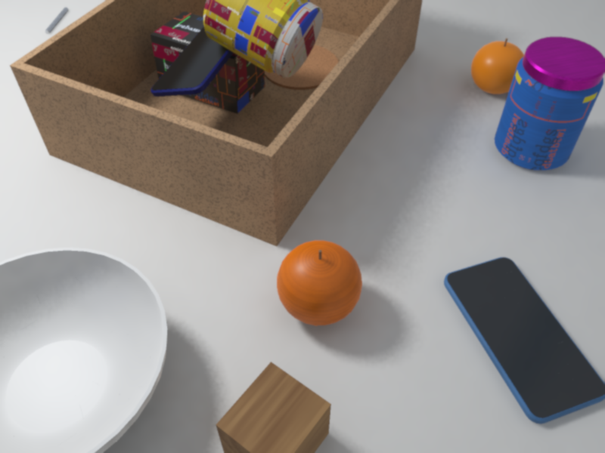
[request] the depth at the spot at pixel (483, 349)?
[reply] 50.3 cm
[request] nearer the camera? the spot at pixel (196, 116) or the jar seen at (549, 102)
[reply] The jar seen at (549, 102)
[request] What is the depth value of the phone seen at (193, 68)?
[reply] 62.4 cm
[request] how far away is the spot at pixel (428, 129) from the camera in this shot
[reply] 69.8 cm
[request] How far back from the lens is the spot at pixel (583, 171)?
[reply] 64.9 cm
